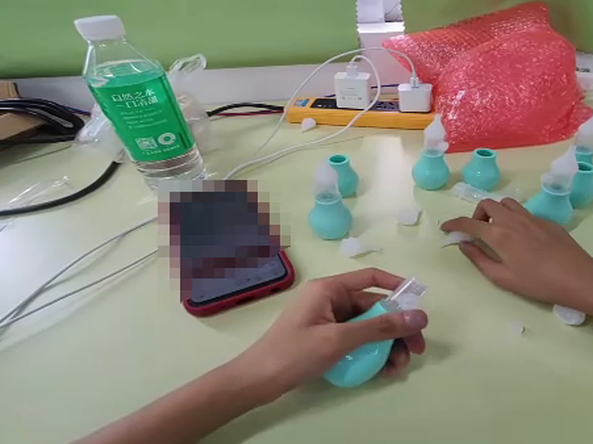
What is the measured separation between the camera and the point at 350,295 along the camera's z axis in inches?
11.07

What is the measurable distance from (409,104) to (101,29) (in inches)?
13.58

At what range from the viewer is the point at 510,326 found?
0.29 meters

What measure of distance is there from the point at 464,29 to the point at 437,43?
2.45 inches

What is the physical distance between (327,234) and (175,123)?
194 mm

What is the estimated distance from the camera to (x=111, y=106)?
1.190 ft

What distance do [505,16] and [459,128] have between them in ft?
0.82

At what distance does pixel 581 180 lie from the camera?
343mm

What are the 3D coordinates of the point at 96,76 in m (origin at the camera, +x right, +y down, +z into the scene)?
(-0.165, -0.159, 0.345)

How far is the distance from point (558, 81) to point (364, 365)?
457 mm

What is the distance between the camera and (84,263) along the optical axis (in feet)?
1.29

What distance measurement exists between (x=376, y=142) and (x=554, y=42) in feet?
0.92

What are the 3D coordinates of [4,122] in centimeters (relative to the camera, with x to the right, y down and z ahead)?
(-36.2, -16.8, 56.3)

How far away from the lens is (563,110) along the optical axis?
0.45 meters

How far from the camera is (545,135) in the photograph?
46.2 centimetres

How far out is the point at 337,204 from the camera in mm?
364

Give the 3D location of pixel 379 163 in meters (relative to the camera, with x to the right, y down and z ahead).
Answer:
(0.095, -0.088, 0.472)

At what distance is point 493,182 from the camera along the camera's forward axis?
1.303 feet
